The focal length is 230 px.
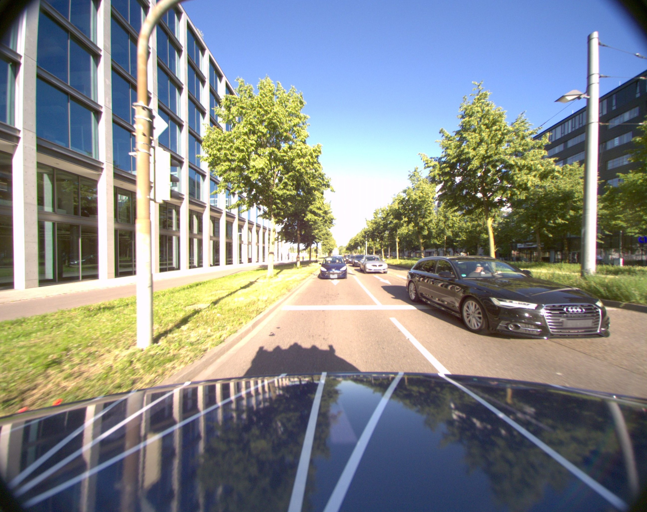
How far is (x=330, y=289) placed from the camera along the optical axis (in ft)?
36.2

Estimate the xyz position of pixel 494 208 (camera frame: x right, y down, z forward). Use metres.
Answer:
(9.10, -2.66, 12.20)

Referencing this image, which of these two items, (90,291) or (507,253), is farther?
(507,253)

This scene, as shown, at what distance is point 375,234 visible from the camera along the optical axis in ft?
138

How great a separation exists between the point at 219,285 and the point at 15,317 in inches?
259

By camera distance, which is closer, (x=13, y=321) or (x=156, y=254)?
(x=13, y=321)

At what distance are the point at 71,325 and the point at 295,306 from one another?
18.5ft

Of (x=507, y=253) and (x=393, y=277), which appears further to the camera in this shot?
(x=507, y=253)

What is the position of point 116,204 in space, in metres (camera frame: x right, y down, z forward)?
(-15.58, -4.07, 17.02)

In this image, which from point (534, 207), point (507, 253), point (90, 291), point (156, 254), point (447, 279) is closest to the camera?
point (447, 279)

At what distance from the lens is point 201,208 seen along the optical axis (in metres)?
24.8

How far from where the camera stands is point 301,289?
441 inches

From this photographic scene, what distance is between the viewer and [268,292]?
931 cm

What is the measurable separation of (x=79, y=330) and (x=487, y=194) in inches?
673

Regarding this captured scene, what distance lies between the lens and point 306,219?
2109 cm

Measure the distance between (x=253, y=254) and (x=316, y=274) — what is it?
963 inches

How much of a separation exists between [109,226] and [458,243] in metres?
57.1

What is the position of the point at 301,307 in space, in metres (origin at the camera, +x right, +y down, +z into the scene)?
(-0.76, 1.57, 7.34)

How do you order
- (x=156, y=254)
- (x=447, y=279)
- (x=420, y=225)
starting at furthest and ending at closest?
1. (x=420, y=225)
2. (x=156, y=254)
3. (x=447, y=279)

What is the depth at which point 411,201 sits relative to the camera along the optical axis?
21282mm

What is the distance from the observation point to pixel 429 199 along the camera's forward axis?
20814 millimetres

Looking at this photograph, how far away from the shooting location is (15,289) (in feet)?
34.6

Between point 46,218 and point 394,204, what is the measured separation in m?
31.8
